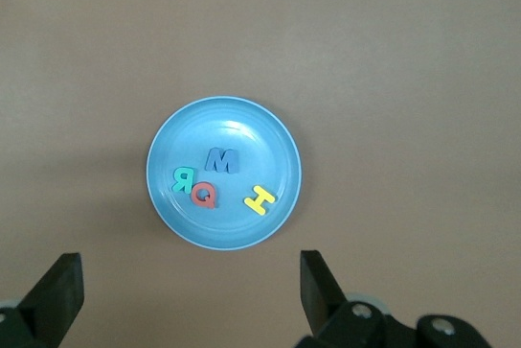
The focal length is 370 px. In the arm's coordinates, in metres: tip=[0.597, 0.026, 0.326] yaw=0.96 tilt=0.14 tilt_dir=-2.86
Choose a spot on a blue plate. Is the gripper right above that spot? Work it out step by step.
Blue plate: at (224, 167)
Spot straight below the gripper: (234, 160)
Error right in the picture ≈ -0.012 m
Error up in the picture ≈ -0.009 m
Picture right, in the arm's axes = (cos(yaw), sin(yaw)) = (cos(0.96), sin(0.96)) = (0.574, 0.819)
Picture up, in the arm's axes = (-sin(yaw), cos(yaw)) = (-0.819, 0.574)
Move = error right × picture right + error up × picture up = -0.012 × (0.574, 0.819) + (-0.009) × (-0.819, 0.574) = (0.000, -0.015) m
Target = tip + move = (0.597, 0.026) + (0.000, -0.015) = (0.597, 0.011) m
Length of the move = √(0.000² + (-0.015)²) = 0.015 m
Lined up (within 0.02 m)? 0.015 < 0.02, so yes
